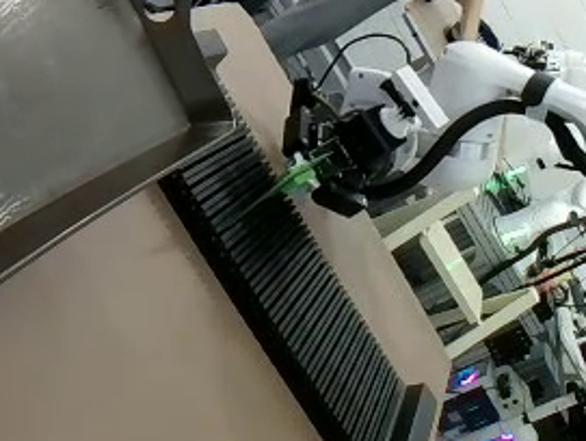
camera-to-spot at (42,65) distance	0.5 meters
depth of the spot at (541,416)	2.7 meters
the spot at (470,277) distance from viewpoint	2.2 meters
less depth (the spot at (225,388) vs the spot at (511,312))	The spot at (225,388)
